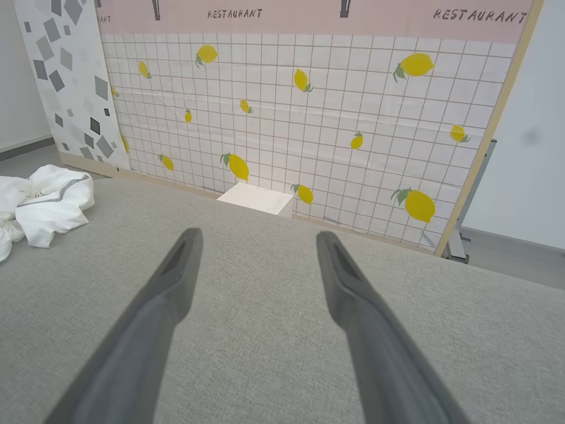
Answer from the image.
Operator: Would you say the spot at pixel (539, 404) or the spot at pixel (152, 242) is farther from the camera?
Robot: The spot at pixel (152, 242)
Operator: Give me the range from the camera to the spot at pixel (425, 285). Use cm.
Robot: 36 centimetres
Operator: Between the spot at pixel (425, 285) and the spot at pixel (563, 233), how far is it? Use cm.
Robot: 90 centimetres
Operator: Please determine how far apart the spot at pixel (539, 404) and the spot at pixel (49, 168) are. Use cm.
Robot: 68 centimetres
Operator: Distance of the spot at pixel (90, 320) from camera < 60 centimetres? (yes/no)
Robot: Yes
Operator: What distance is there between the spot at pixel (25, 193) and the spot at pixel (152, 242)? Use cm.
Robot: 24 centimetres
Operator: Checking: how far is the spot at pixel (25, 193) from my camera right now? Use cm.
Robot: 41 centimetres
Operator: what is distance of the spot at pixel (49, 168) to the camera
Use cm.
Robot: 45 centimetres
